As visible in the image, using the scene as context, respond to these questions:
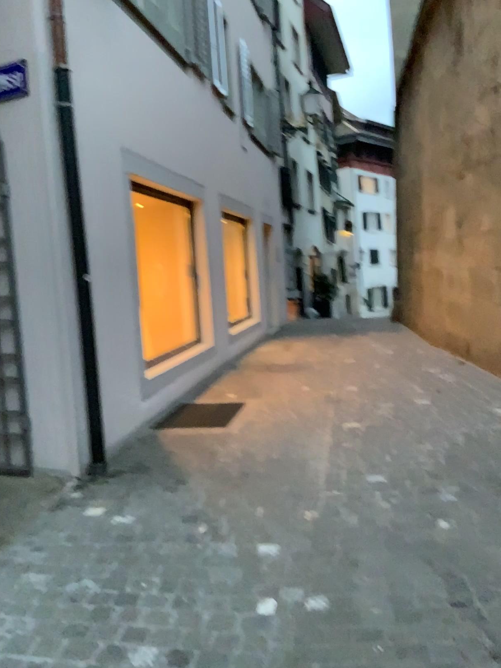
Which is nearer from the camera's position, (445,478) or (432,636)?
(432,636)

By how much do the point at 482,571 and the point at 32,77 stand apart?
3.62 metres

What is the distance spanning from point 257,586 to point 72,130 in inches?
111

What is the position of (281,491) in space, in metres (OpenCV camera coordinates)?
(0.18, 0.90, 3.83)

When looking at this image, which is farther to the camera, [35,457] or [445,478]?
[35,457]

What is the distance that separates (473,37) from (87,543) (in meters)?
2.71

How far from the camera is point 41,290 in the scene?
162 inches

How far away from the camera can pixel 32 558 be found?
307cm

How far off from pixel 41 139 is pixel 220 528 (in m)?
2.51

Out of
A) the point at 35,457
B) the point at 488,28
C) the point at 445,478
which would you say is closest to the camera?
the point at 488,28

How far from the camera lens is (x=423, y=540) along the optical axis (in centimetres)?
303

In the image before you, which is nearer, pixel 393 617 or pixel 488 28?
pixel 488 28

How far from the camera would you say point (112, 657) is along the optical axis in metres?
2.26

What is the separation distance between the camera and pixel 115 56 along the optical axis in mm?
4458

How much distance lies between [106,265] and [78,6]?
1.64 metres

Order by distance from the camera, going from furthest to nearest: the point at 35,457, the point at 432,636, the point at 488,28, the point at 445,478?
1. the point at 35,457
2. the point at 445,478
3. the point at 432,636
4. the point at 488,28

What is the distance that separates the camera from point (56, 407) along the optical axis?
417 centimetres

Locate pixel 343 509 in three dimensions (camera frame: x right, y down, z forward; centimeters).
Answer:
(49, 92, 350)

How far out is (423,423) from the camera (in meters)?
5.01

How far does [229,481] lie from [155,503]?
0.51 meters

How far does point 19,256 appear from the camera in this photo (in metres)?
4.15

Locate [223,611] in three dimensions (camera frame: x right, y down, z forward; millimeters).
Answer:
(-103, 1050, 2540)

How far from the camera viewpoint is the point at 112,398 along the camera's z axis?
4.40 metres
